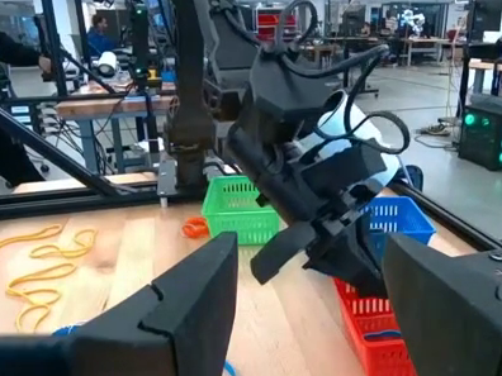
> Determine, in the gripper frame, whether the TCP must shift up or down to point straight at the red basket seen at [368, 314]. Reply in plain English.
In the gripper frame, pointing straight at the red basket seen at [368, 314] requires the gripper to move down.
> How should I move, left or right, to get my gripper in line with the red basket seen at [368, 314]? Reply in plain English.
In the photo, the red basket seen at [368, 314] is found to the right of the gripper.
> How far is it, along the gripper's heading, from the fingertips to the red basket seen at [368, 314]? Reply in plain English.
The axial distance from the jaws to the red basket seen at [368, 314] is 0.255 metres.
